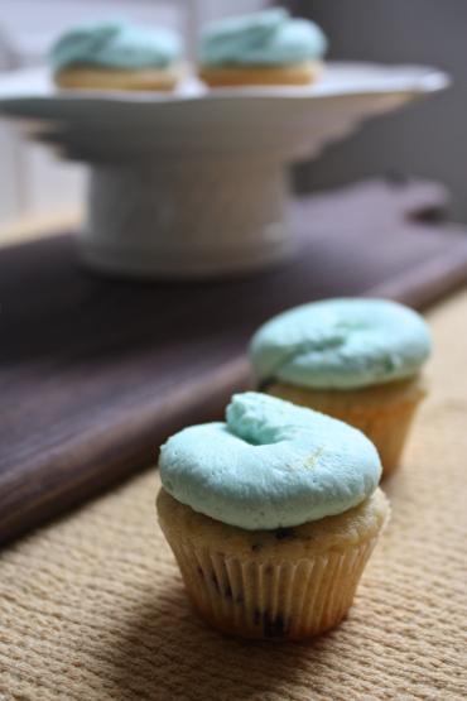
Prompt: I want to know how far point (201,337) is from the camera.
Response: Close to 59.5 cm.

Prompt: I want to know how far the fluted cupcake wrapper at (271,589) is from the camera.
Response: Close to 38.8 cm.

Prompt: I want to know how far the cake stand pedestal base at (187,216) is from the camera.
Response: Close to 70.6 cm.

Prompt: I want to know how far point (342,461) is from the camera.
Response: Close to 38.4 cm.

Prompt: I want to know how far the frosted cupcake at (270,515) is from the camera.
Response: Close to 37.4 cm.

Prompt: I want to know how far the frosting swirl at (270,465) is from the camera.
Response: Close to 38.0 cm.

